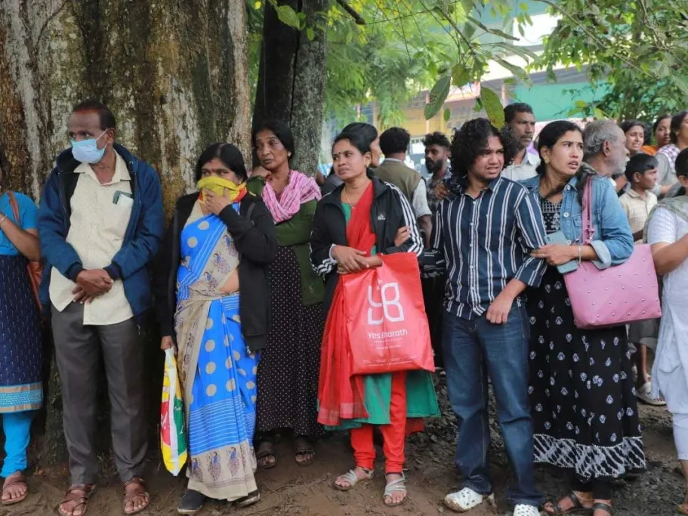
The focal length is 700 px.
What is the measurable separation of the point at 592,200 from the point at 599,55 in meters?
5.18

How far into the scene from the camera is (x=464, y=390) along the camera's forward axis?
3800 mm

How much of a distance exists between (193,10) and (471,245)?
2.19 m

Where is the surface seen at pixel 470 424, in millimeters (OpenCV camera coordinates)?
(688, 905, 3830)

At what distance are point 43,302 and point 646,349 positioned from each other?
4.75 meters

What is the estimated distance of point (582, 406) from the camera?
12.0ft

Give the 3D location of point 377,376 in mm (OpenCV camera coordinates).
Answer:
(179, 639, 3800)

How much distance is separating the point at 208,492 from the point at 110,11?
277 centimetres

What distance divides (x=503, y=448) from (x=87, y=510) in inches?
99.8

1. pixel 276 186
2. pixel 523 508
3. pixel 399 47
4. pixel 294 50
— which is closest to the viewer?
pixel 523 508

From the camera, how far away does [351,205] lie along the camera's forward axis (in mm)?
3947

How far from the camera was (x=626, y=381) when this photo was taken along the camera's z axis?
12.1 feet

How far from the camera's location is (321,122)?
735 cm

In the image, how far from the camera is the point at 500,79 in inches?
890

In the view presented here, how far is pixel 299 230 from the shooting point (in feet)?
13.8

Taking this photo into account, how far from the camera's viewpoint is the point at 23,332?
13.2 feet

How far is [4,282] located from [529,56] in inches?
122

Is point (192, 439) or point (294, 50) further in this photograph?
point (294, 50)

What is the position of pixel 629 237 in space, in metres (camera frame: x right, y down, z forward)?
(1.44, -0.10, 3.59)

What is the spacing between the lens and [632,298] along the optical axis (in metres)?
3.51

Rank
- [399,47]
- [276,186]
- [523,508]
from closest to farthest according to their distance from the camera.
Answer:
[523,508]
[276,186]
[399,47]

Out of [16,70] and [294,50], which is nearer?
[16,70]

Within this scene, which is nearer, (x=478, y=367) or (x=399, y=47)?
(x=478, y=367)
